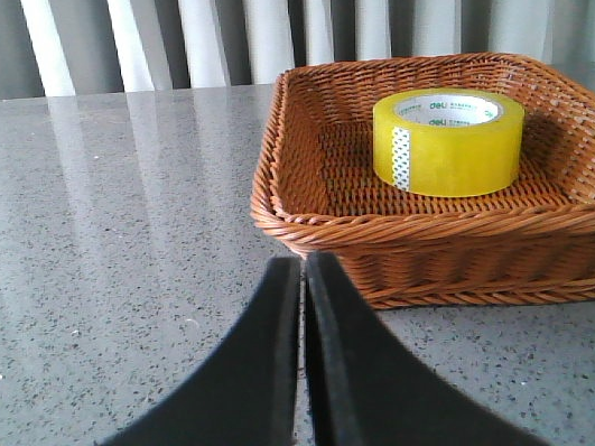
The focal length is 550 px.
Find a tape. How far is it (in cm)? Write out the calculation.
Pixel: (445, 142)
Endpoints: (374, 142), (520, 142)
Size in the image = 520 - 374 = 146 px
Real size ≈ 10.8 cm
Depth = focal length · real size / size in the image = 550 · 10.8 / 146 = 40.7 cm
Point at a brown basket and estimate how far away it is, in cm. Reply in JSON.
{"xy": [577, 232], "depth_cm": 26.3}
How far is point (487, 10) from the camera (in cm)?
76.2
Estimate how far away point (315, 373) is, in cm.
9.0
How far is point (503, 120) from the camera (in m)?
0.397
